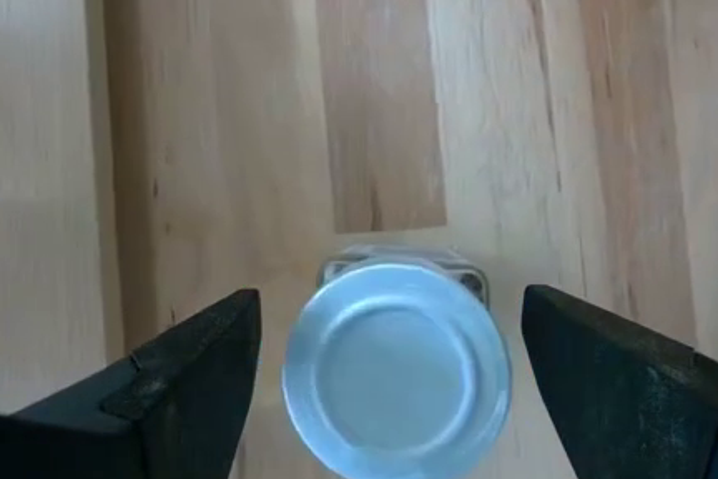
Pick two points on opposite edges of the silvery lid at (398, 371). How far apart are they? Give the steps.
Physical span: about 4.5 cm
Edges: (281, 371), (511, 371)
Span in the image = 511 - 281 = 230 px
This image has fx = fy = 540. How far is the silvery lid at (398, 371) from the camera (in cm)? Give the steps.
Depth = focal length * physical span / span in the image = 540 * 4.5 / 230 = 10.6 cm
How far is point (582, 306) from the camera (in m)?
0.092
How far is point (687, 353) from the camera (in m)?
0.072
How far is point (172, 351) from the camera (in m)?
0.075
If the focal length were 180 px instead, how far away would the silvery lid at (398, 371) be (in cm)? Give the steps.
Depth = focal length * physical span / span in the image = 180 * 4.5 / 230 = 3.5 cm
